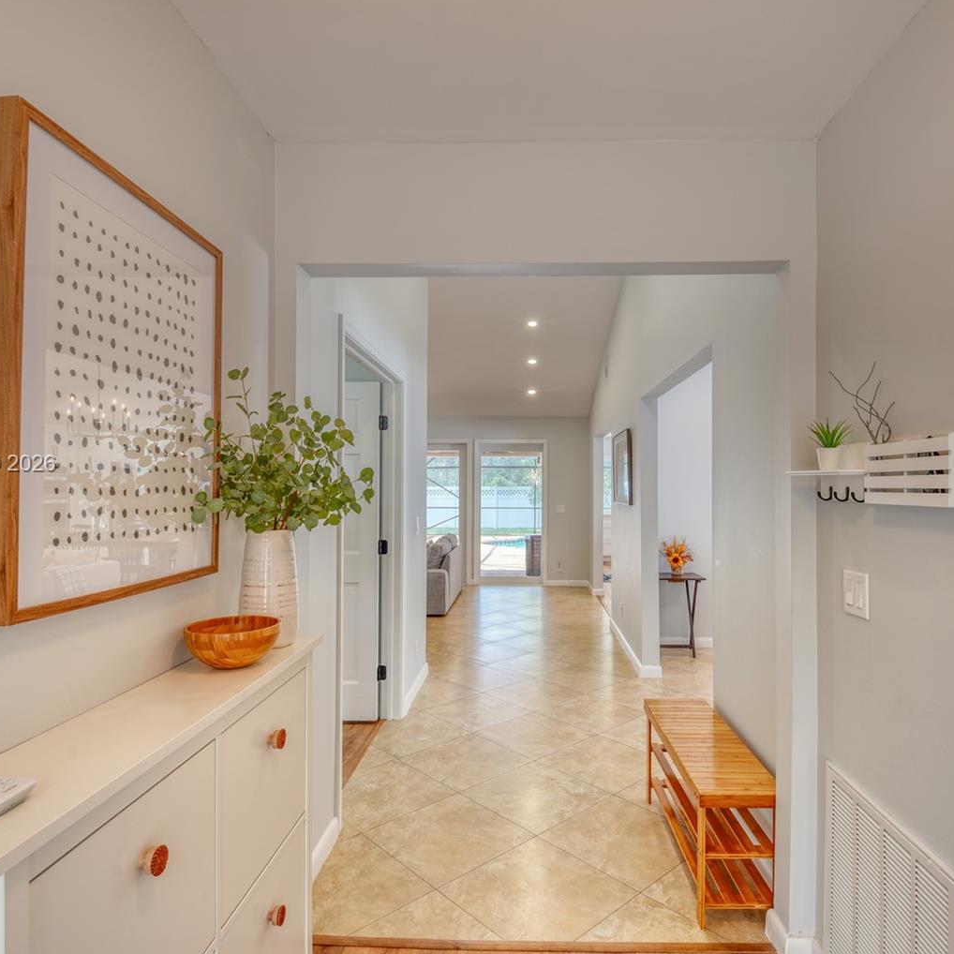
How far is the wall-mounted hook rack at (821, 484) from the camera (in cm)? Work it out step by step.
Endpoints: (787, 474), (863, 475)
Physical size ≈ 20.1 cm
Size in pixels = sqrt((863 - 787)^2 + (475 - 474)^2) = 76 px
Focal length ≈ 580 px
Depth = focal length * physical size / size in pixels = 580 * 20.1 / 76 = 153.4 cm
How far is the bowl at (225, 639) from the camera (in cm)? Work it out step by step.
Endpoints: (184, 640), (279, 634)
Physical size ≈ 20.9 cm
Size in pixels = sqrt((279 - 184)^2 + (640 - 634)^2) = 95 px
Depth = focal length * physical size / size in pixels = 580 * 20.9 / 95 = 127.6 cm
